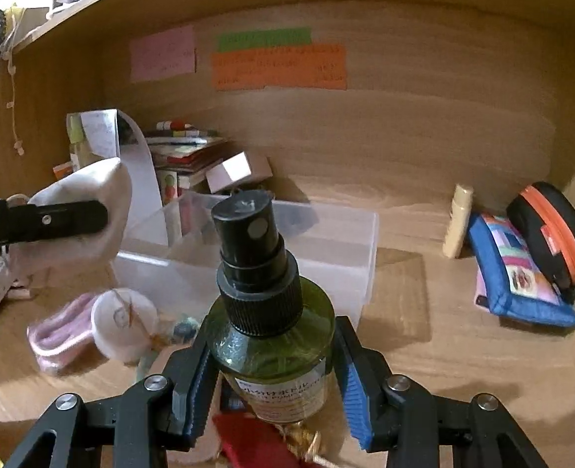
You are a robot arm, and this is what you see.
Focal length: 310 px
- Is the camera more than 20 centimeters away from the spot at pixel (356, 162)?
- Yes.
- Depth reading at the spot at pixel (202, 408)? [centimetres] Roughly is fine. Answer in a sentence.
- The distance between the camera and the spot at pixel (202, 408) comes out to 7 centimeters.
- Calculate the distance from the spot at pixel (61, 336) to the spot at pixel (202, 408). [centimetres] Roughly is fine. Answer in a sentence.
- As the crow flies, the spot at pixel (61, 336) to the spot at pixel (202, 408) is 26 centimeters.
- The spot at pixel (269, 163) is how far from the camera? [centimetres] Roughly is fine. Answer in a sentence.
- From where the picture was taken, the spot at pixel (269, 163) is about 47 centimeters away.
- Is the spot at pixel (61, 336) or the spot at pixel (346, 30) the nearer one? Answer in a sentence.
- Comparing the spot at pixel (61, 336) and the spot at pixel (346, 30), the smaller distance from the camera belongs to the spot at pixel (61, 336).
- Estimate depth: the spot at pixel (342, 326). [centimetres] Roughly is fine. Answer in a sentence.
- From where the picture was taken, the spot at pixel (342, 326) is about 11 centimeters away.
